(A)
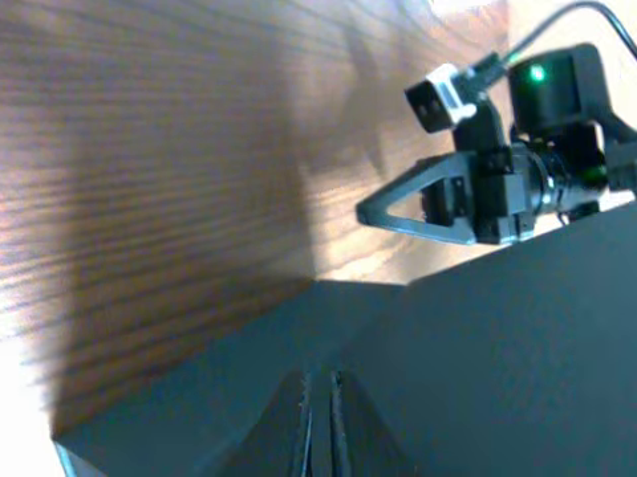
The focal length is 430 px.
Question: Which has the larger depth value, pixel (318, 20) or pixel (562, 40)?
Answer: pixel (562, 40)

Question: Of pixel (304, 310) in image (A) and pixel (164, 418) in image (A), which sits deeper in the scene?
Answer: pixel (304, 310) in image (A)

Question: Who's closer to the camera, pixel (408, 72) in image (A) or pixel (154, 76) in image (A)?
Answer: pixel (154, 76) in image (A)

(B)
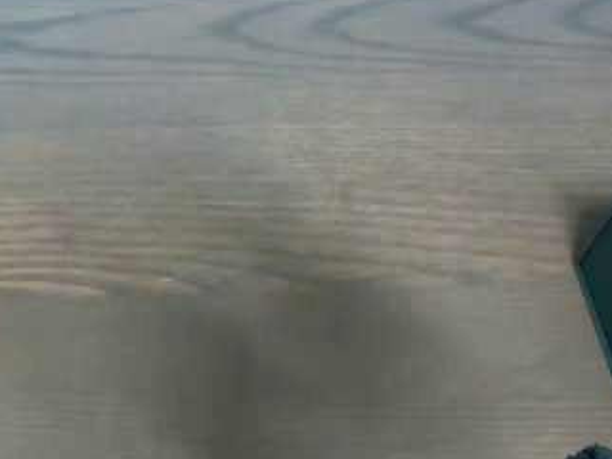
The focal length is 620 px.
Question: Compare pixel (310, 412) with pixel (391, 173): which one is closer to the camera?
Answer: pixel (310, 412)

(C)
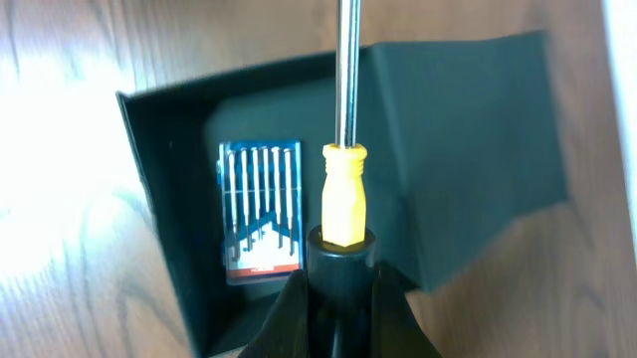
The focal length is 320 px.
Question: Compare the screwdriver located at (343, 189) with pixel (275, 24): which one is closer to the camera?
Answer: screwdriver located at (343, 189)

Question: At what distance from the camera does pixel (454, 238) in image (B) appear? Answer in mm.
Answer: 414

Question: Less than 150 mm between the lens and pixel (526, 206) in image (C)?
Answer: no

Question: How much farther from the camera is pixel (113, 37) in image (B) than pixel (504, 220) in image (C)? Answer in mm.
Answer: 178

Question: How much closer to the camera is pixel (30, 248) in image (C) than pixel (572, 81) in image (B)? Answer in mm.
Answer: 222

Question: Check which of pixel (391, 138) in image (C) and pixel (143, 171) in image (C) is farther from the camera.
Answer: pixel (391, 138) in image (C)

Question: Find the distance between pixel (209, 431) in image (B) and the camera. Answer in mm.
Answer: 341

